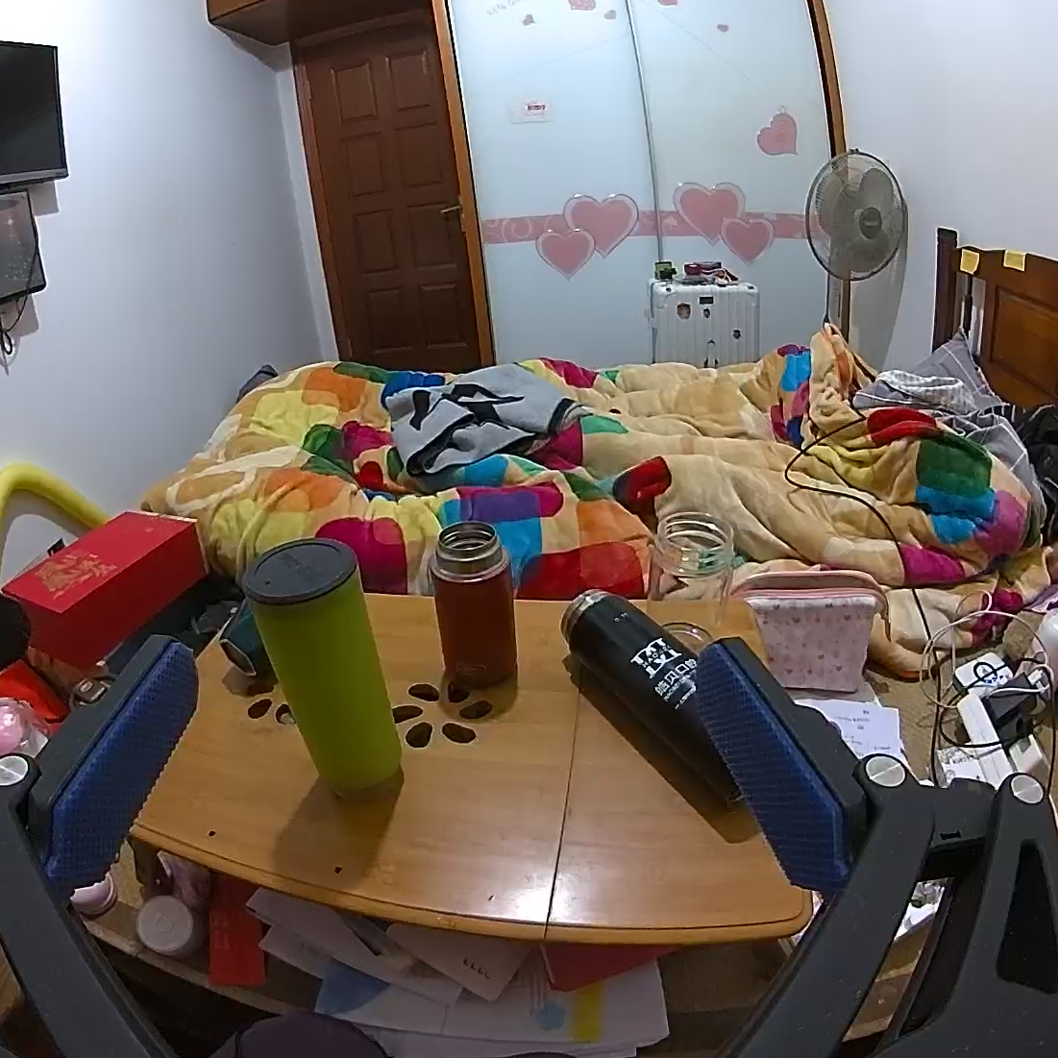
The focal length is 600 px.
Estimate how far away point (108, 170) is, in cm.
154.4
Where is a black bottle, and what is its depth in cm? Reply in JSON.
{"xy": [648, 687], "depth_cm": 36.9}
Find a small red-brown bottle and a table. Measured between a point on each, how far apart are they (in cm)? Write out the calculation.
Small red-brown bottle: pixel (475, 605), depth ≈ 42.7 cm
Table: pixel (484, 841), depth ≈ 32.6 cm
Offset across the image ≈ 13.7 cm
Depth offset = 42.7 - 32.6 = 10.1 cm
Straight-line distance = √(offset across the image² + depth offset²) = √(13.7² + 10.1²) = 17.0 cm
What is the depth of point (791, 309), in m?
2.04
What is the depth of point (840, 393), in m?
0.87
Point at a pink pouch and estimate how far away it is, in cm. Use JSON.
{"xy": [811, 629], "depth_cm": 55.7}
